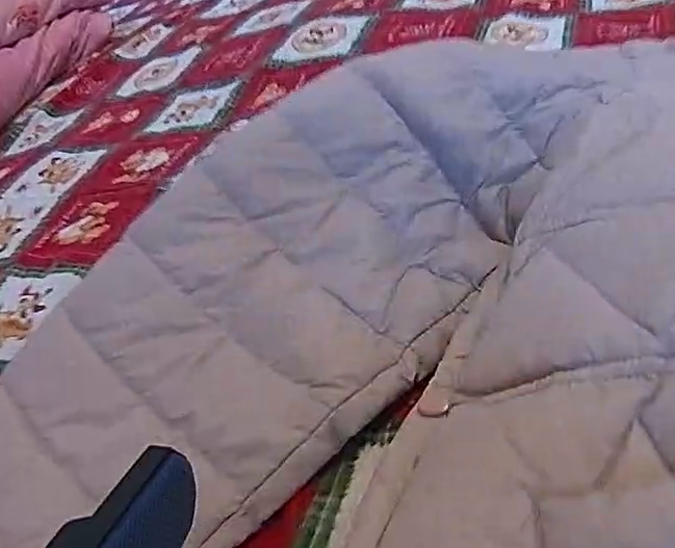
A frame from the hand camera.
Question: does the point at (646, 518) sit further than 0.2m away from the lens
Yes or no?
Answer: No.

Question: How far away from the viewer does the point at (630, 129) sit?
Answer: 0.272m.

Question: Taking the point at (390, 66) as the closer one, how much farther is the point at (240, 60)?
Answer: 0.261m.

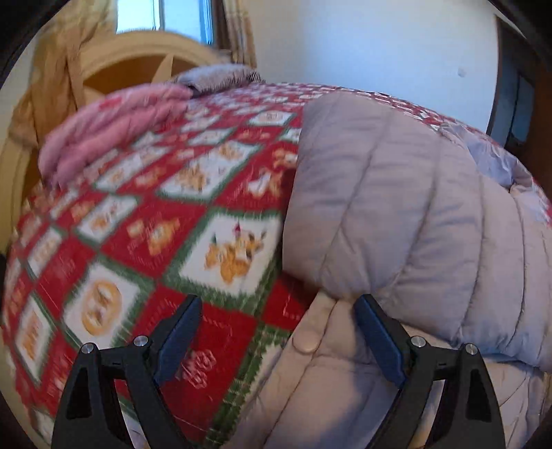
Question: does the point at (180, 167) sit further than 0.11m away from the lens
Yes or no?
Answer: Yes.

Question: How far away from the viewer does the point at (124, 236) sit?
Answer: 0.175m.

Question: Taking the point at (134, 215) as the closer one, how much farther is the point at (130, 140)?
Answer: 0.235m.

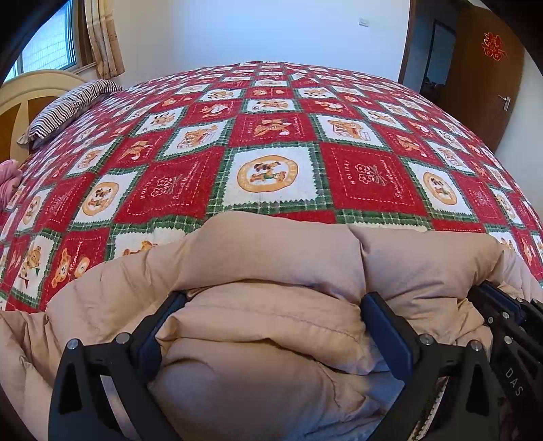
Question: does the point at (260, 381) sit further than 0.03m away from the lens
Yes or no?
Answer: Yes.

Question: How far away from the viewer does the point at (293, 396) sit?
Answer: 0.061m.

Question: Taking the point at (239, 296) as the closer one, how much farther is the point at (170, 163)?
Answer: 0.109m.

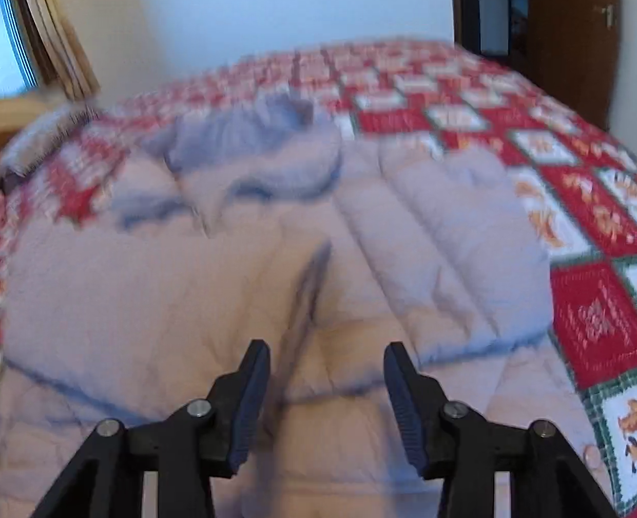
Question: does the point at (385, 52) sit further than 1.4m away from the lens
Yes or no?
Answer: No.

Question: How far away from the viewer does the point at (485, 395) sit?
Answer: 0.125m.

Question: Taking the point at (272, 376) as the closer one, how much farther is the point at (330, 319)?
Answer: 0.032m.

